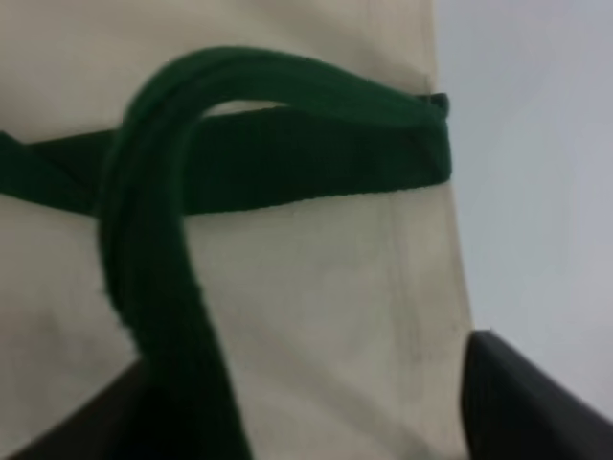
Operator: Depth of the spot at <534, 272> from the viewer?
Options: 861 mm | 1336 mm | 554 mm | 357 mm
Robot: 357 mm
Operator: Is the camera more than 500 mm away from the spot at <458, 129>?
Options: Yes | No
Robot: No
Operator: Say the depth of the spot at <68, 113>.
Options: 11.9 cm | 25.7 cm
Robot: 25.7 cm
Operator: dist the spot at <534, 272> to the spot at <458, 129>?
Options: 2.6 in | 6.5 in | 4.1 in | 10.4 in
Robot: 4.1 in
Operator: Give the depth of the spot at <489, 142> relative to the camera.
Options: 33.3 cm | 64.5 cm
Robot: 33.3 cm
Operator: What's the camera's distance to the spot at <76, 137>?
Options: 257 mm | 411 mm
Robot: 257 mm
